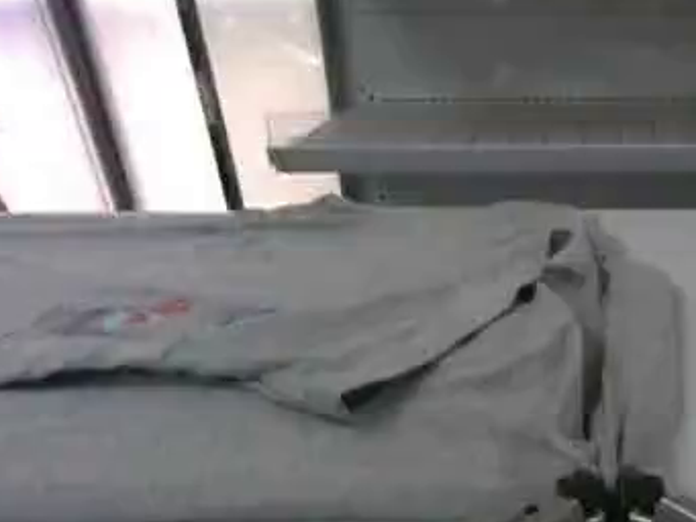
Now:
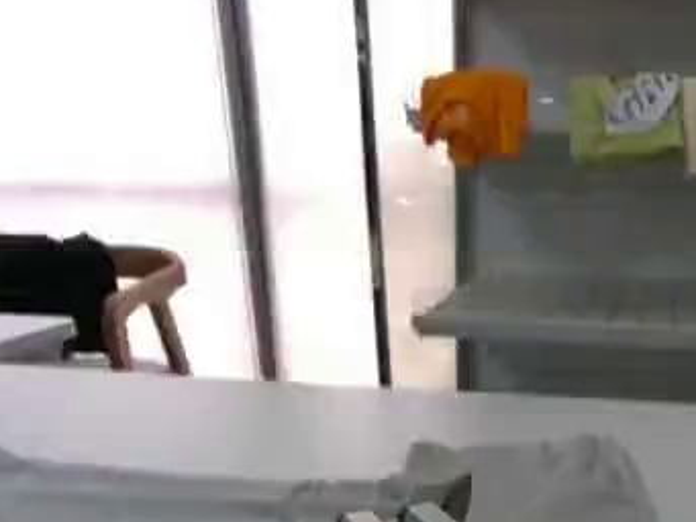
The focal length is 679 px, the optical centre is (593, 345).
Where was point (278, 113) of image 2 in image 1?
out of view
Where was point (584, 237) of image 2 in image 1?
[478, 50]
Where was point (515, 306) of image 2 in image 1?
[396, 132]
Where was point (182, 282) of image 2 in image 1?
out of view
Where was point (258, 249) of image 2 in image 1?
[88, 85]
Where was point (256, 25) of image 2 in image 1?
out of view
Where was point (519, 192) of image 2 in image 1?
out of view
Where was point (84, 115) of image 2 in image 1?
out of view
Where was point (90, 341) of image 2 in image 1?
out of view
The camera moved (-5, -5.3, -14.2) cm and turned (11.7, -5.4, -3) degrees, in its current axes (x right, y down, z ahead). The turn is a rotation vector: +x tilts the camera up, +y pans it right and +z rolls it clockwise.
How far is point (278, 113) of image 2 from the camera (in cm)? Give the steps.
In image 1: out of view, so can't triangulate
Depth by eye ≈ 180.6 cm
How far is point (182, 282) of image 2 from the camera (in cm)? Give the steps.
In image 1: out of view, so can't triangulate
Depth by eye ≈ 168.7 cm
